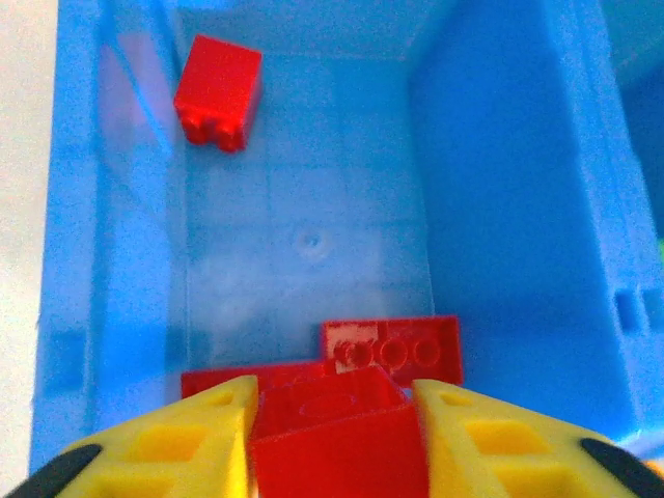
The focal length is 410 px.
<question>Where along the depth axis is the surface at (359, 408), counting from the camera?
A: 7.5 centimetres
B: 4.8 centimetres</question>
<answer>A</answer>
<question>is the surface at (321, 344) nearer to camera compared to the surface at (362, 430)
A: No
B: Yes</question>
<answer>A</answer>
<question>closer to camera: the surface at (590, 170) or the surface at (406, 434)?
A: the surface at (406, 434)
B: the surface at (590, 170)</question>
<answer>A</answer>
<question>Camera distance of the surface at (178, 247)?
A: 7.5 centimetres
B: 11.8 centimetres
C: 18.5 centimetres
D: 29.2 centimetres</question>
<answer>C</answer>
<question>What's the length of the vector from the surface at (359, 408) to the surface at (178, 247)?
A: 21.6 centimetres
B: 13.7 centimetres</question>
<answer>B</answer>
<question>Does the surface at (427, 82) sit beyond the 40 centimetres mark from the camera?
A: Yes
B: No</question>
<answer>B</answer>
